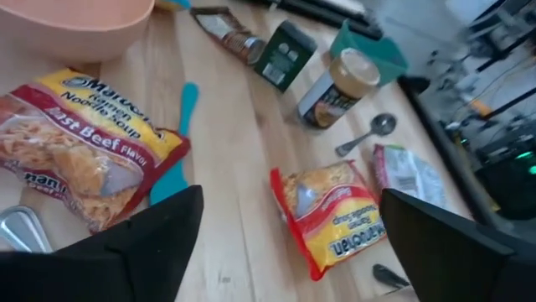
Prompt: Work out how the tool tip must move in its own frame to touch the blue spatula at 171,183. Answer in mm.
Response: left 102 mm, down 62 mm, forward 133 mm

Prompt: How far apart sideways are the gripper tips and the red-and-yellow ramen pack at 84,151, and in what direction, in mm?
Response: left 140 mm

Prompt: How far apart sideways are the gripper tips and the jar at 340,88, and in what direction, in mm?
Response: right 75 mm

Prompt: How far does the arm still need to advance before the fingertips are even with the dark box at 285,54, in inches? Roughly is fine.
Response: 12 in

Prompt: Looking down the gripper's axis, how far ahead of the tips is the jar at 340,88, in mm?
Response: 236 mm

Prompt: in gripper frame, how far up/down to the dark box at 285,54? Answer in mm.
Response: up 49 mm

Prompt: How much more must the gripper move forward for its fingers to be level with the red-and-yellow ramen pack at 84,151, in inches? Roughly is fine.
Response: 3 in

